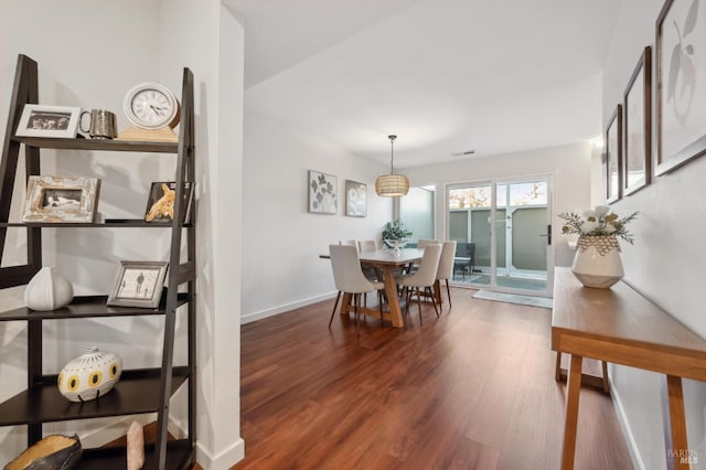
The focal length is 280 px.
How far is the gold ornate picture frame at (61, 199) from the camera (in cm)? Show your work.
Edge pixels: (25, 199), (98, 201)
Real span ≈ 27.9 cm
Span in the image = sqrt((98 - 25)^2 + (201 - 199)^2) = 73 px
Distance from the camera = focal length * real span / span in the image = 280 * 27.9 / 73 = 107.0 cm
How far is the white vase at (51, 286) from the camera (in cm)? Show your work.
Edge pixels: (24, 291), (73, 291)
Real span ≈ 18.7 cm
Span in the image = 73 - 24 = 49 px
Distance from the camera = focal length * real span / span in the image = 280 * 18.7 / 49 = 106.9 cm
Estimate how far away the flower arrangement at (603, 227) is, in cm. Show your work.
Edge pixels: (558, 215), (630, 222)
Real span ≈ 34.1 cm
Span in the image = sqrt((630 - 558)^2 + (222 - 215)^2) = 72 px
Distance from the camera = focal length * real span / span in the image = 280 * 34.1 / 72 = 132.6 cm
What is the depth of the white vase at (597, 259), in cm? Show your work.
Edge pixels: (571, 269), (624, 269)
Real span ≈ 24.1 cm
Span in the image = 624 - 571 = 53 px
Distance from the camera = focal length * real span / span in the image = 280 * 24.1 / 53 = 127.3 cm
